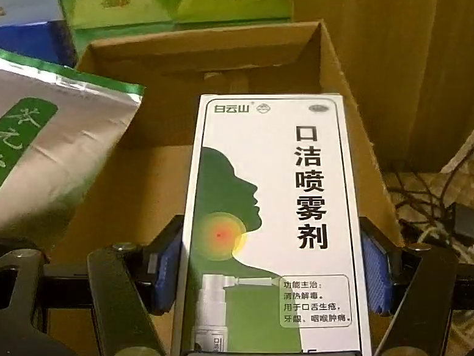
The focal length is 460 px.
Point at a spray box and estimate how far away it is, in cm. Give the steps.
Position in the image: (273, 266)
Opposite edges: (184, 228), (358, 229)
Apparent span = sqrt((358 - 184)^2 + (229 - 228)^2) = 174 px
True span: about 4.9 cm
Distance from the camera = focal length * true span / apparent span = 460 * 4.9 / 174 = 13.0 cm
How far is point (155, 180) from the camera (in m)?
0.436
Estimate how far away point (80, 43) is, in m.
0.528
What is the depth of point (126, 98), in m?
0.201
